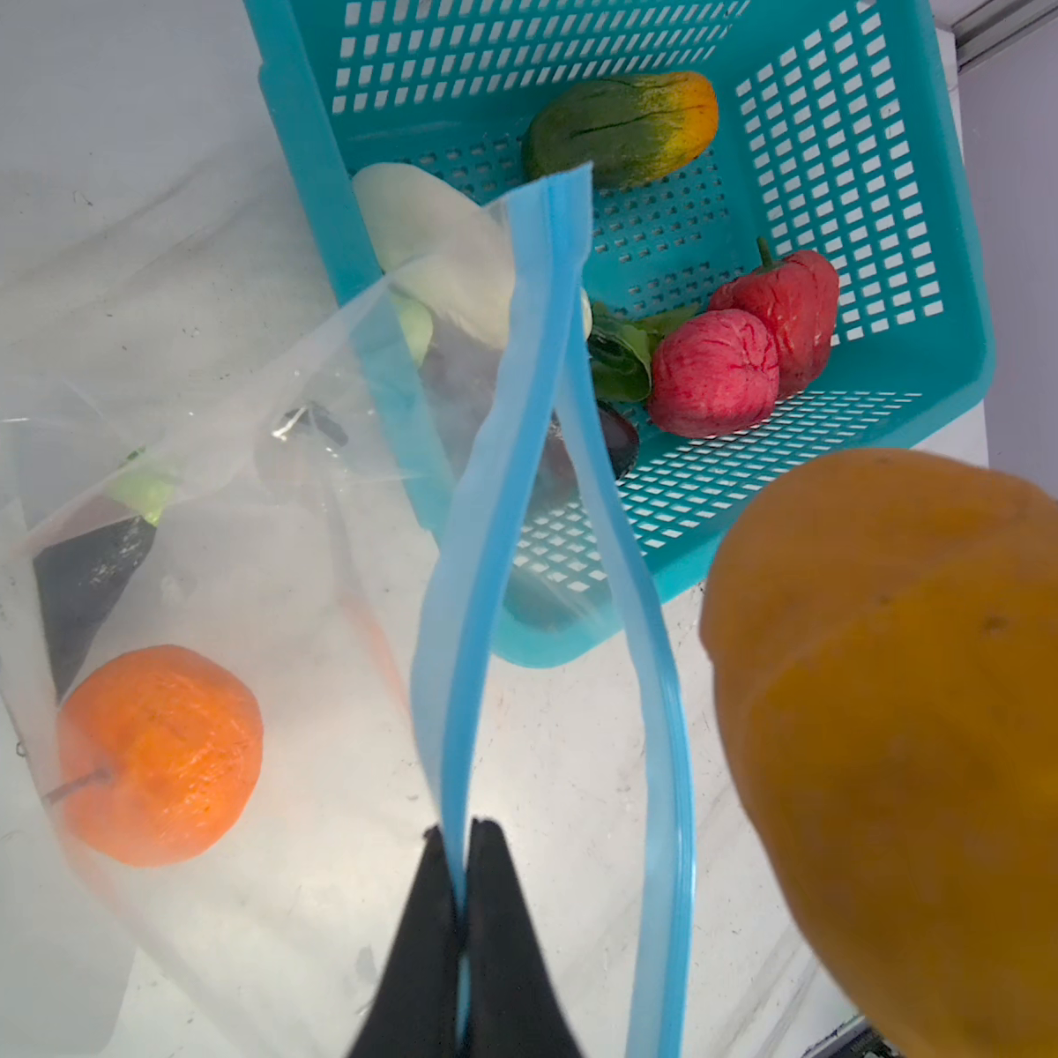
Q: Exceeds 4 centimeters in width: the red-pink fruit at (716, 358)?
A: yes
Q: The red-pink fruit at (716, 358) is how far from the camera (centimetres)?
A: 31.3
